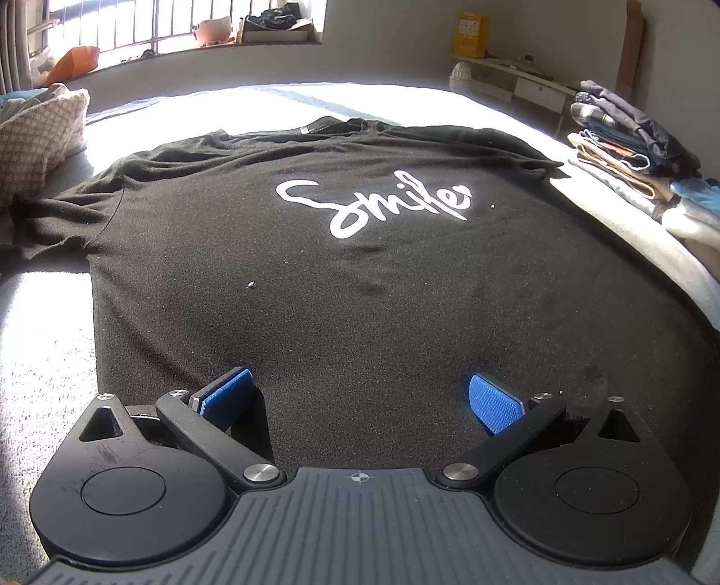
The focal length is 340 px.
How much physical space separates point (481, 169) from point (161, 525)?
1.331 feet

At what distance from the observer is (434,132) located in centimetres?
42.1

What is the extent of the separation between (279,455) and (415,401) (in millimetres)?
60

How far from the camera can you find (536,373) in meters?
0.154

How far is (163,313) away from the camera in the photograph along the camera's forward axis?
5.87 inches

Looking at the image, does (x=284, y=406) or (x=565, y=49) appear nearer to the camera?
(x=284, y=406)

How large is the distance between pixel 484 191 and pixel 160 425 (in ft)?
1.058

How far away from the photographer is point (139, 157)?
268 mm

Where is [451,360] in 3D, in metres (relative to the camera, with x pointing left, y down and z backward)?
(-0.042, 0.031, -0.154)

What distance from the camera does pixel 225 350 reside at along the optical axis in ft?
0.463

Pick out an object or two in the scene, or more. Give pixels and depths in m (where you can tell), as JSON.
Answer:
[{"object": "black T-shirt", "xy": [360, 270], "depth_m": 0.194}, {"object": "checked cloth", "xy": [36, 138]}]

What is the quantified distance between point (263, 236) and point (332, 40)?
5.184 feet

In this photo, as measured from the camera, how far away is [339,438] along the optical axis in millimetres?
120

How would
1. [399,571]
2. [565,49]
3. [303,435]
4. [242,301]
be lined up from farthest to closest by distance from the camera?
1. [565,49]
2. [242,301]
3. [303,435]
4. [399,571]

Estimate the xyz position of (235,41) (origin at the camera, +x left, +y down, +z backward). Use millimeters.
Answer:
(640, -1281, -1249)

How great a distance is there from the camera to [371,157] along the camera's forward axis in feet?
1.099

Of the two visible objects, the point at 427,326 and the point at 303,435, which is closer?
the point at 303,435

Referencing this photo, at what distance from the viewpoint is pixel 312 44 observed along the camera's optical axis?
1.249 m
